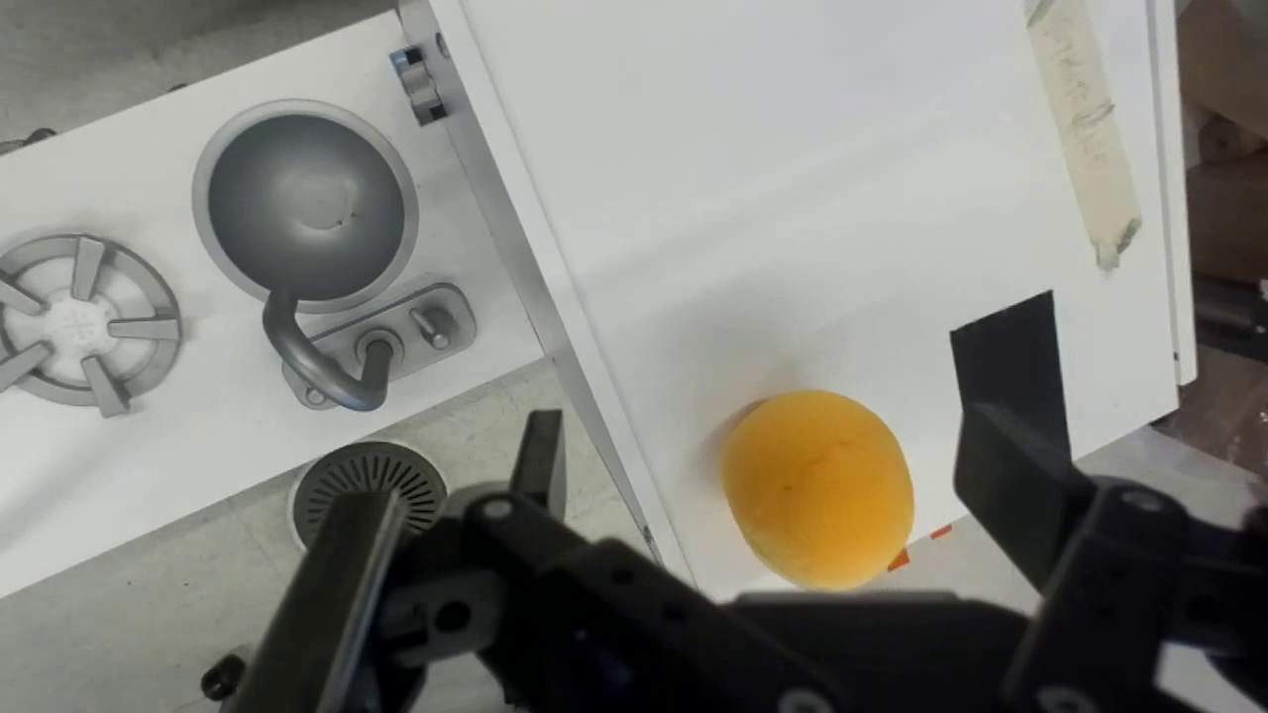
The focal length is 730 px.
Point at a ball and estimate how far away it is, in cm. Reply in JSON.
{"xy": [818, 490], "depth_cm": 23.7}
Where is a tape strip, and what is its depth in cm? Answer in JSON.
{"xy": [1084, 129], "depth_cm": 28.3}
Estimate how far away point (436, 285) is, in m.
0.61
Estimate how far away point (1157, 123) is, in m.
0.29
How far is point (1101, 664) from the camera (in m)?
0.07
